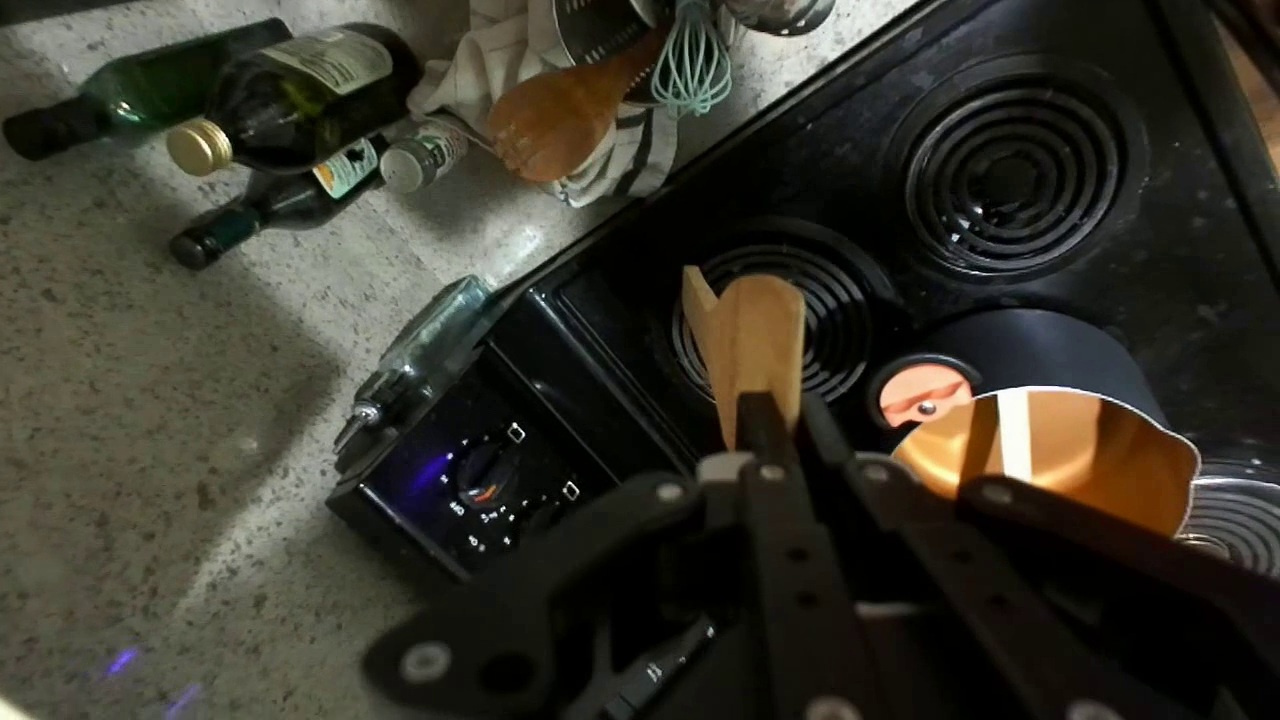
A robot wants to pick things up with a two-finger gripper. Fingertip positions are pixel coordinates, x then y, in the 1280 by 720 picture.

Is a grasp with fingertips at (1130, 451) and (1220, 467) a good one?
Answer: Yes

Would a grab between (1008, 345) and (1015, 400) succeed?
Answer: Yes

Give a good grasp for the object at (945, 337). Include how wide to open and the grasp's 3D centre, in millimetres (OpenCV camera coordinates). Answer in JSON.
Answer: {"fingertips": [[1097, 405], [1146, 370]], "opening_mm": 41, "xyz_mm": [344, 20, 531]}

